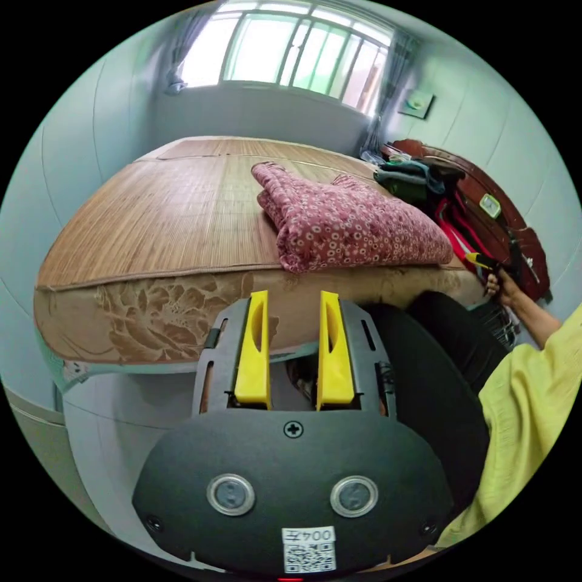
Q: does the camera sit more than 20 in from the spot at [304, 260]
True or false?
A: false
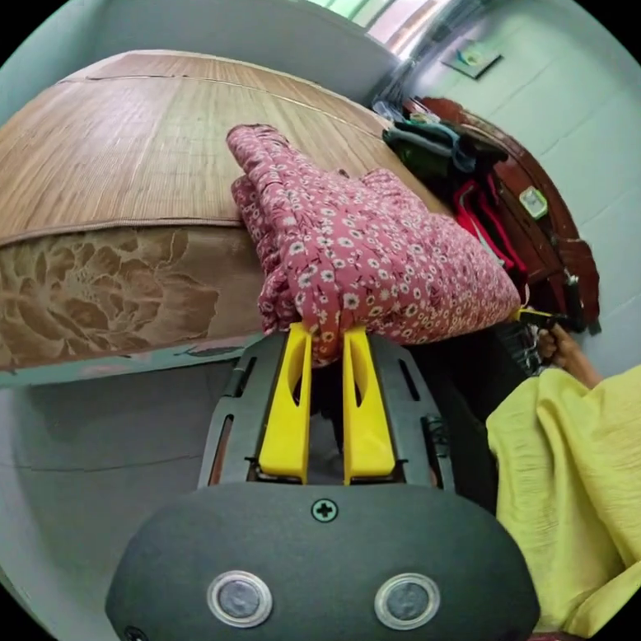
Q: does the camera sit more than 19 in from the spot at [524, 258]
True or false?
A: true
